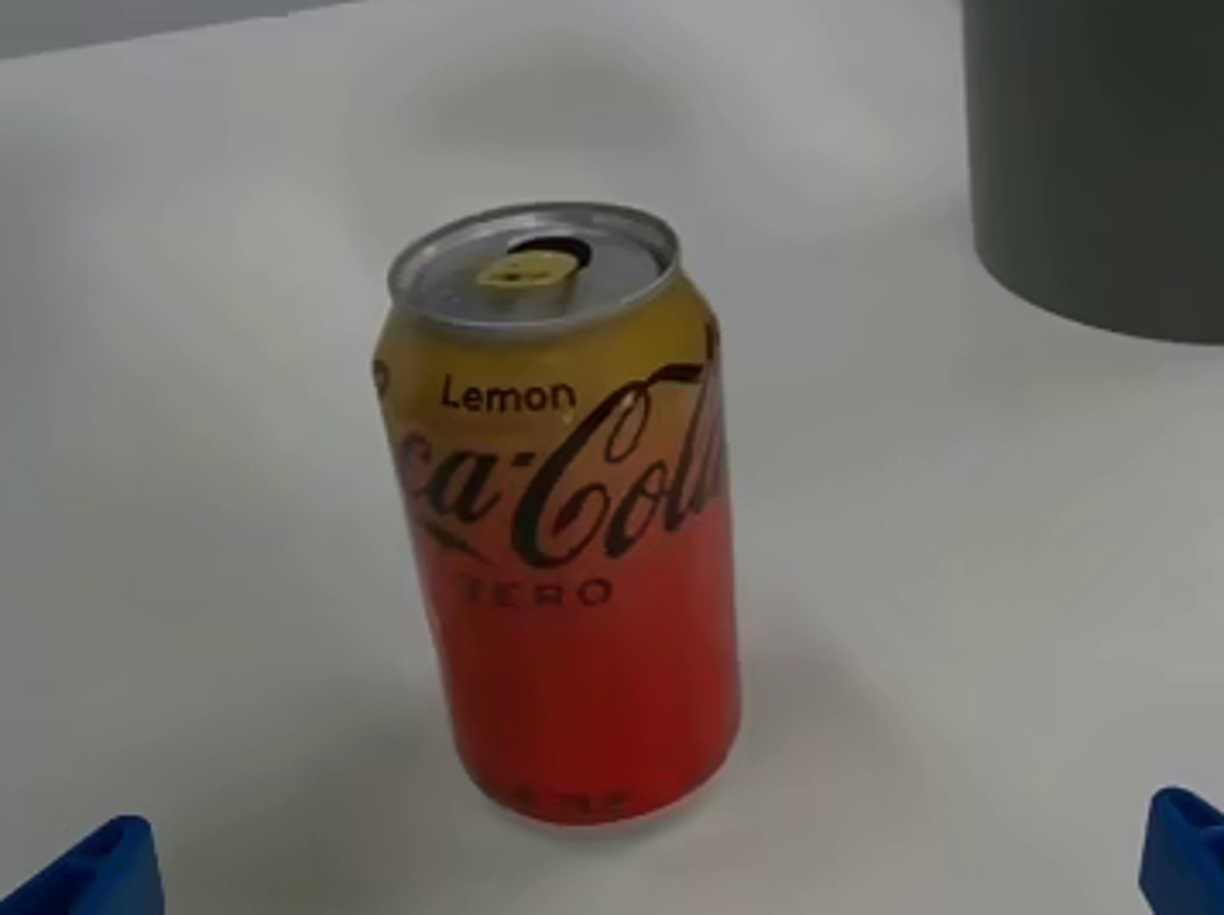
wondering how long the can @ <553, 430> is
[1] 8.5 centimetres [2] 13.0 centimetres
[2]
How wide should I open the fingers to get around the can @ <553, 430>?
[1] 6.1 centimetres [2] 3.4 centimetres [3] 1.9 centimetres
[1]
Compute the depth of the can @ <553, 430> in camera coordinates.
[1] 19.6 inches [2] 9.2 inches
[2]
